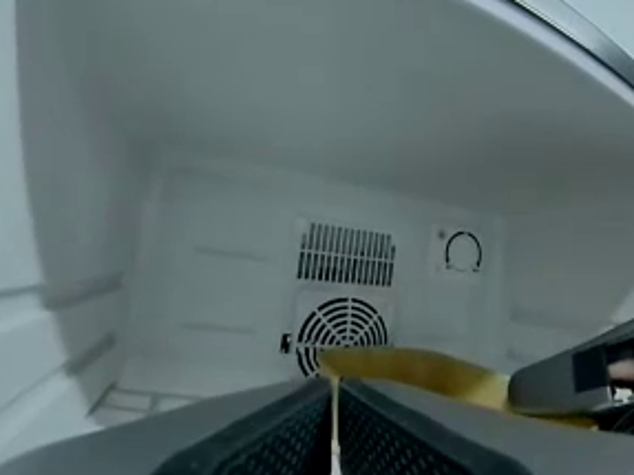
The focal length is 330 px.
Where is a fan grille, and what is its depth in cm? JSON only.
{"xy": [336, 323], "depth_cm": 27.7}
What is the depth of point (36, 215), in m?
0.099
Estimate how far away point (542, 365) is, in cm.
14.7
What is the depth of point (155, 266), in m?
0.242
